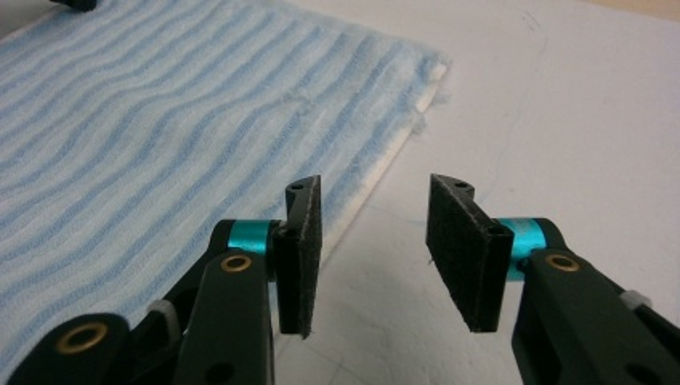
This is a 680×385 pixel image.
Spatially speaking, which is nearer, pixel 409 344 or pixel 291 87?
pixel 409 344

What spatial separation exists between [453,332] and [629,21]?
224 millimetres

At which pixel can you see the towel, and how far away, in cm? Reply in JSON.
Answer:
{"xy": [161, 103], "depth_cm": 19.1}

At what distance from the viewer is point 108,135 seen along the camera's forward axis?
0.588 ft

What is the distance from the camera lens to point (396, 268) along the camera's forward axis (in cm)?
13.4

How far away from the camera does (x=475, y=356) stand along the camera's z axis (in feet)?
0.379

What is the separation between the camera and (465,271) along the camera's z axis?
3.13 inches

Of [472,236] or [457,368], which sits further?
[457,368]

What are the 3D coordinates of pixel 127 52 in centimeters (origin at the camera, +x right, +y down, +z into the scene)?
(-13.4, -8.8, 21.9)

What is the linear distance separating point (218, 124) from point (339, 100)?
0.064 metres

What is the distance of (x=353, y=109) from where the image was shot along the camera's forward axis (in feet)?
0.594

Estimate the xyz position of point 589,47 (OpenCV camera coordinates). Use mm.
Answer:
(144, -84, 200)

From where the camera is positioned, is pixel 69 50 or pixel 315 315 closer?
pixel 315 315

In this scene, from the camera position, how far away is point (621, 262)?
0.130 meters

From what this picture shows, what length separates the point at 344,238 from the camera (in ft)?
0.465

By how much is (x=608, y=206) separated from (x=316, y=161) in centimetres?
12.6

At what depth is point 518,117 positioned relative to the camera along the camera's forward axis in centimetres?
17.3

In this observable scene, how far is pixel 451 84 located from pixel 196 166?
5.45 inches
